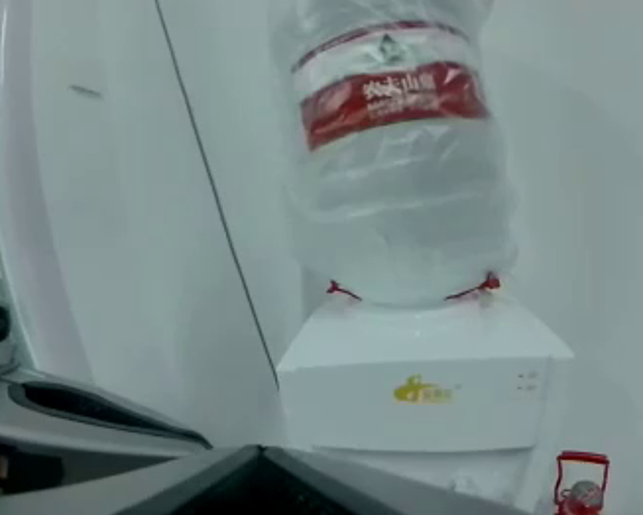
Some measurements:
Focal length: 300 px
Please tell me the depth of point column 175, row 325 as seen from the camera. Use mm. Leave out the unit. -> 618
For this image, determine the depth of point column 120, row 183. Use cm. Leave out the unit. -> 59.9
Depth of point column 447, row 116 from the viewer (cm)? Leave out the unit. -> 25.8
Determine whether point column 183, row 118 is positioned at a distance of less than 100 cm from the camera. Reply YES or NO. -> YES.
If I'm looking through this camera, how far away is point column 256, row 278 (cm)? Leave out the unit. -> 56.5
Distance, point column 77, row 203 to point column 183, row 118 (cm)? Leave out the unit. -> 28.2
